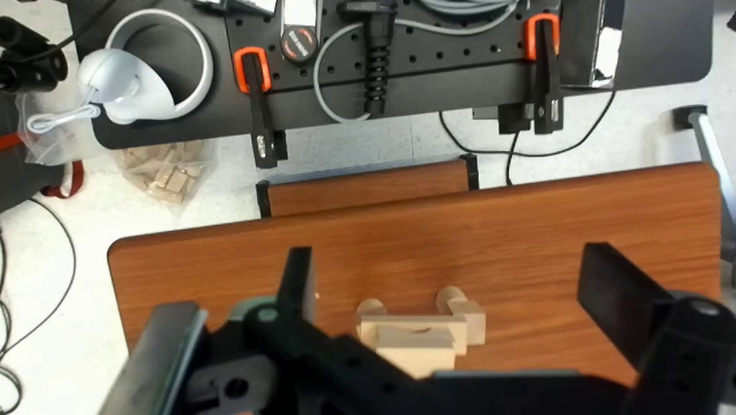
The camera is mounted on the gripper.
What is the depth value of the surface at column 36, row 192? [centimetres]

112.3 centimetres

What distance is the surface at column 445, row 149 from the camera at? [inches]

46.0 inches

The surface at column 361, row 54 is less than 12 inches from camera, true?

No

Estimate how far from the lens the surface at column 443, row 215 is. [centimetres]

47.4 centimetres

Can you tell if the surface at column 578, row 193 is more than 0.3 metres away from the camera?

Yes

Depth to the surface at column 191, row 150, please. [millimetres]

1173 millimetres

